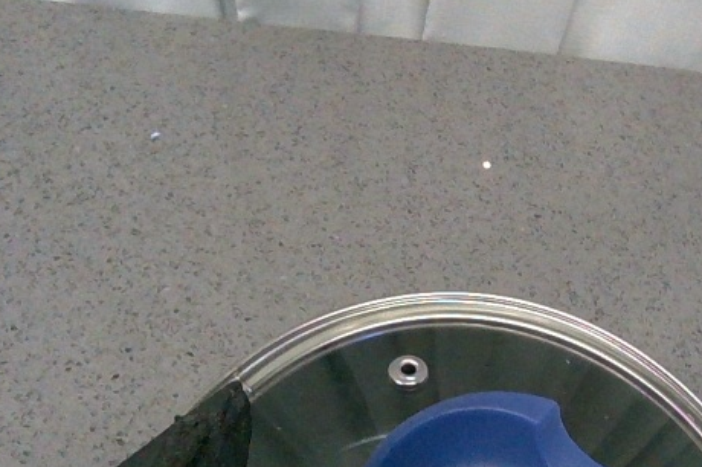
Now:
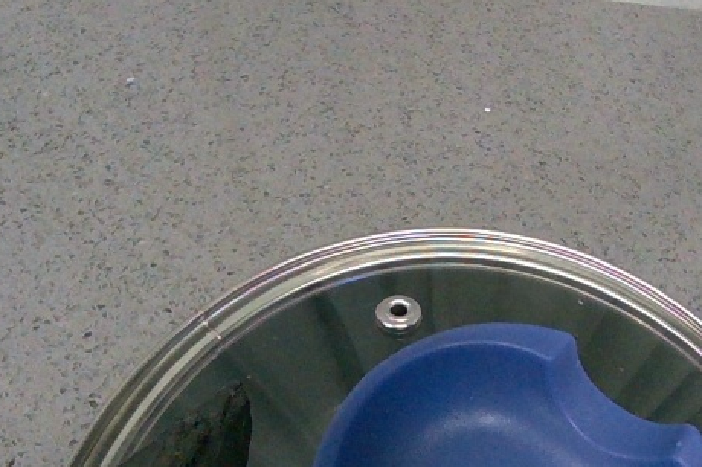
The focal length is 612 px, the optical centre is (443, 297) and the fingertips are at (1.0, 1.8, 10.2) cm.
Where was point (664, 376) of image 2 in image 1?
[643, 426]
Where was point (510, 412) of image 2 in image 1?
[504, 466]
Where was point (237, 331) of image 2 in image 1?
[264, 385]
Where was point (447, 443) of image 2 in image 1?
out of view
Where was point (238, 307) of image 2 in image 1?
[265, 363]
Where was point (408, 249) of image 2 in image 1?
[414, 311]
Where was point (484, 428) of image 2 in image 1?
out of view
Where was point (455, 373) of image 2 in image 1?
[458, 433]
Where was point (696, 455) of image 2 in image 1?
out of view
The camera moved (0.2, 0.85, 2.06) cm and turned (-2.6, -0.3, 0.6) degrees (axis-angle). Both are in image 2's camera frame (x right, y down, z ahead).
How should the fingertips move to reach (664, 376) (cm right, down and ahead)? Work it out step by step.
Match in image 1: (643, 426)
Lens distortion: small
With the camera's turn undone = (643, 426) rotated by (2.6, 0.3, -0.6) degrees = (646, 395)
Disparity in y = 395 - 376 = 19 px
Pixels from centre = 395 - 297 = 98 px
Depth = (focal length · move down - pixels from centre · move ahead) / disparity = (612 · 0.85 - 98 · 2.06) / 19 = (520.2 - 201.88) / 19 = 318.32 / 19 = 16.8 cm
Right of the camera = (x - centre x) · depth / focal length = (664 - 443) · 16.8 / 612 = 6.1 cm
Down from the camera = (y - centre y) · depth / focal length = (376 - 297) · 16.8 / 612 = 2.2 cm
From the fingertips = (right, down, depth) - fingertips = (6.1, 2.2, 16.8) - (1.0, 1.8, 10.2) = (5.1, 0.4, 6.6) cm
Would the fingertips close on that exact spot? no
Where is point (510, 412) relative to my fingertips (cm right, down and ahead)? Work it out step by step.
Match in image 1: (504, 466)
Lens distortion: small
With the camera's turn undone = (504, 466) rotated by (2.6, 0.3, -0.6) degrees = (508, 436)
Disparity in y = 436 - 412 = 24 px
Pixels from centre = 436 - 297 = 139 px
Depth = (focal length · move down - pixels from centre · move ahead) / disparity = (612 · 0.85 - 139 · 2.06) / 24 = (520.2 - 286.34) / 24 = 233.86 / 24 = 9.7 cm
Right of the camera = (x - centre x) · depth / focal length = (510 - 443) · 9.7 / 612 = 1.1 cm
Down from the camera = (y - centre y) · depth / focal length = (412 - 297) · 9.7 / 612 = 1.8 cm
From the fingertips = (right, down, depth) - fingertips = (1.1, 1.8, 9.7) - (1.0, 1.8, 10.2) = (0.1, 0.0, -0.5) cm
Would the fingertips close on that exact spot? yes
